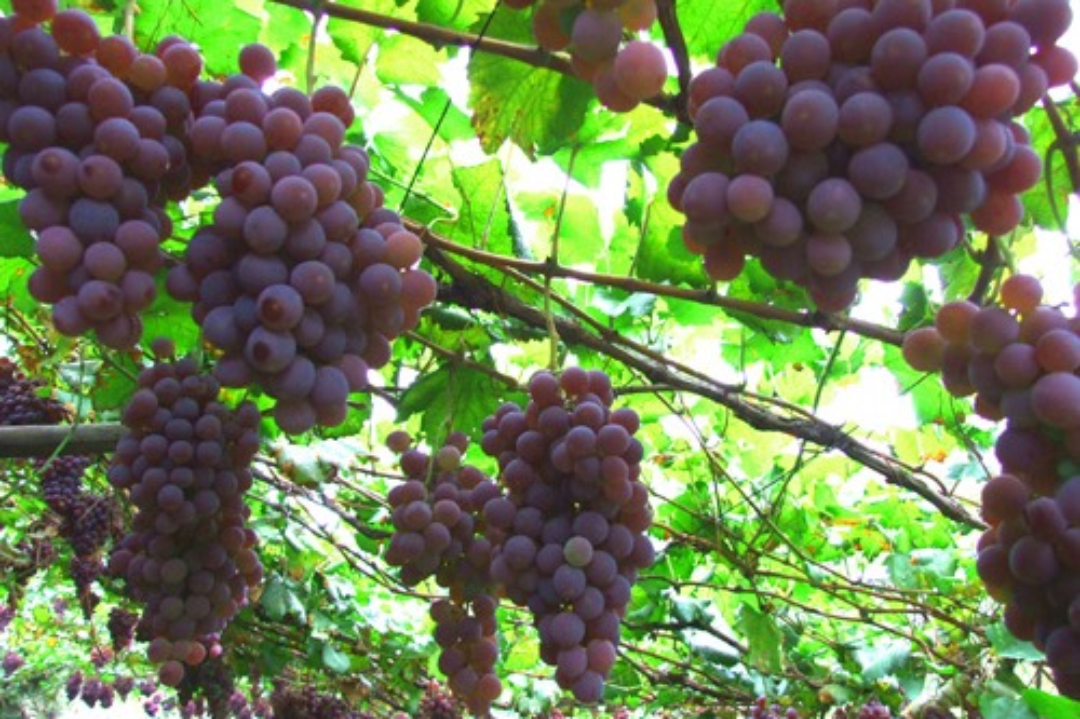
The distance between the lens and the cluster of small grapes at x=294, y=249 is 0.696 m.
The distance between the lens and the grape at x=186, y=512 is 0.956 m.
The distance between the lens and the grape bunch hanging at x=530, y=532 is 0.891 m.
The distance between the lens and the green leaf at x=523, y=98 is 0.864 m.
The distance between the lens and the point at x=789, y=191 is 0.627 m.
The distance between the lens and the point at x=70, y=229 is 0.690 m.
